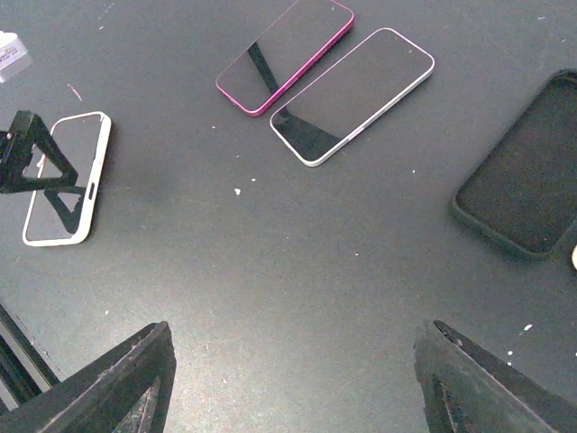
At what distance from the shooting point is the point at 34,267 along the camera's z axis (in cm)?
35.7

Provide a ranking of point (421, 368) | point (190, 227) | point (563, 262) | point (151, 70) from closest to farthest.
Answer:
point (421, 368), point (563, 262), point (190, 227), point (151, 70)

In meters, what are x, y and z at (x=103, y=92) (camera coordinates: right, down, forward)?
(-0.217, -0.149, 0.418)

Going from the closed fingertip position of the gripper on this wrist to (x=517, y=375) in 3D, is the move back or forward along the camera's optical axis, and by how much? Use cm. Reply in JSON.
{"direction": "back", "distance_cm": 3.2}

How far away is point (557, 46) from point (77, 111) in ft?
1.616

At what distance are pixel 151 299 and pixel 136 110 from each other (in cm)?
21.4

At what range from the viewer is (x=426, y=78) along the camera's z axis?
1.025 feet

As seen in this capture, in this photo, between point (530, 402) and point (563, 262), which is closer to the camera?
point (530, 402)

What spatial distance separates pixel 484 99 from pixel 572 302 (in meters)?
0.168

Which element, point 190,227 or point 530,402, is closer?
point 530,402

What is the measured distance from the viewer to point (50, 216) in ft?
1.188

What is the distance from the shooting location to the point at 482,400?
0.064 meters

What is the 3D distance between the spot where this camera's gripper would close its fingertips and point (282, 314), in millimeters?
187

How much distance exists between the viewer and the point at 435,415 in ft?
0.274

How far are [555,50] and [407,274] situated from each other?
227mm

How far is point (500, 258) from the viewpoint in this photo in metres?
0.250

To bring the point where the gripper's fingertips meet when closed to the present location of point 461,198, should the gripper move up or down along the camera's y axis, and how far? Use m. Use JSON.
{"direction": "up", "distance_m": 0.047}

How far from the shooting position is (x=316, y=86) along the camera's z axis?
0.332 metres

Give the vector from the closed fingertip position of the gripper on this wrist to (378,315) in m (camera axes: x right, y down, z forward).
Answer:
(0.066, 0.039, 0.163)

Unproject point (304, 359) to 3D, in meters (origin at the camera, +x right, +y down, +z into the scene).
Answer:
(0.014, 0.106, 0.262)

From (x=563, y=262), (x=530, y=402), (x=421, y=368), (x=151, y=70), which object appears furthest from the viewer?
(x=151, y=70)

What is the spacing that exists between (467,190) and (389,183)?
0.059 m

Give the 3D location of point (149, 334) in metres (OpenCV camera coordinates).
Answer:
(-0.032, 0.027, 0.082)

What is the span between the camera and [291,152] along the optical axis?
12.73 inches

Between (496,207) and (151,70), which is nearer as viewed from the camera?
(496,207)

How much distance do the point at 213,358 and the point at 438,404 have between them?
0.229 m

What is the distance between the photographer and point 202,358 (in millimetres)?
282
